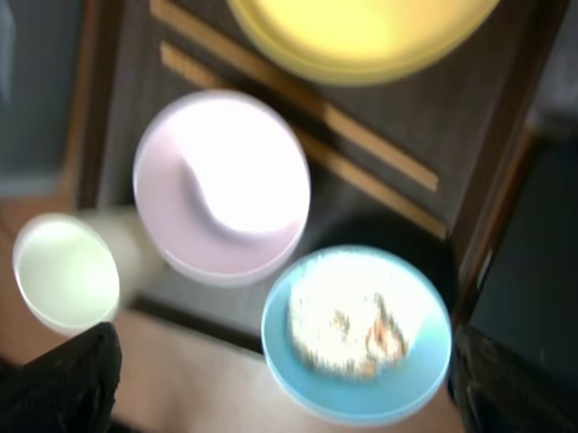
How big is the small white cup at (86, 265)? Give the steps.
Actual size ≈ 7.1 cm
Opposite edges: (60, 214), (112, 317)
Size in the image = √((112 - 60)² + (317 - 214)²) = 115 px
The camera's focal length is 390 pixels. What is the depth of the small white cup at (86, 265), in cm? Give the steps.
Depth = focal length · actual size / size in the image = 390 · 7.1 / 115 = 24.1 cm
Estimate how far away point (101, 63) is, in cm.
30.1
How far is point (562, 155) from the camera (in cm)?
24.3
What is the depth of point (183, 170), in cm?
29.8
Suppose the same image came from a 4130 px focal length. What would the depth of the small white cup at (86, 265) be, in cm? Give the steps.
Depth = focal length · actual size / size in the image = 4130 · 7.1 / 115 = 255.0 cm
